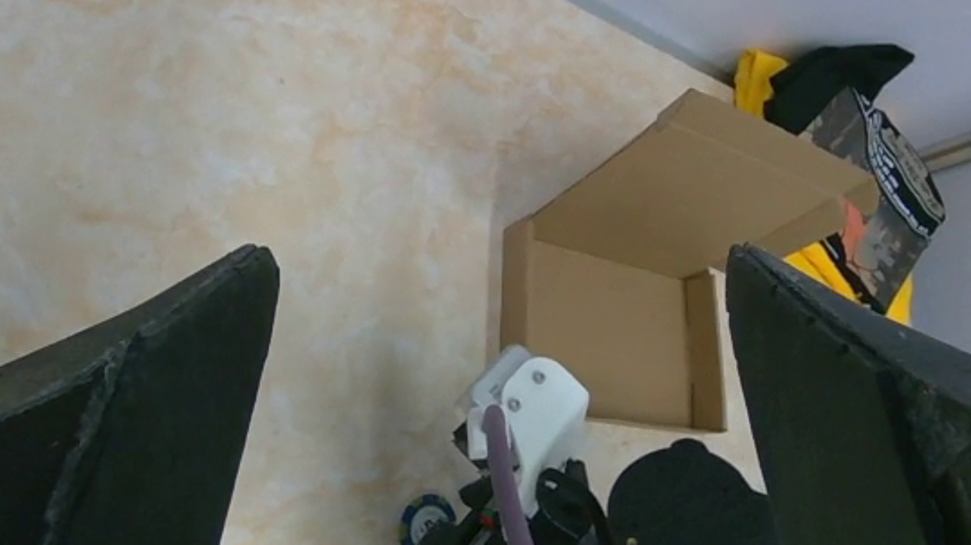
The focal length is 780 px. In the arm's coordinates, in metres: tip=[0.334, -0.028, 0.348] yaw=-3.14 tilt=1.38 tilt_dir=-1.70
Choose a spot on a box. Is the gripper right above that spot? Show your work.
Box: at (717, 183)
Spot straight below the gripper: (131, 447)
Error right in the picture ≈ 0.322 m
Error up in the picture ≈ 0.186 m
Picture right, in the arm's axes = (cos(yaw), sin(yaw)) = (cos(-3.14), sin(-3.14)) = (-1.000, -0.002)
Picture up, in the arm's axes = (-sin(yaw), cos(yaw)) = (0.002, -1.000)
Move = error right × picture right + error up × picture up = 0.322 × (-1.000, -0.002) + 0.186 × (0.002, -1.000) = (-0.322, -0.187) m
New position = tip + move = (0.334, -0.028) + (-0.322, -0.187) = (0.012, -0.215) m
Distance to move = √((-0.322)² + (-0.187)²) = 0.372 m
Lined up (within 0.02 m)? 0.372 ≥ 0.02, so no
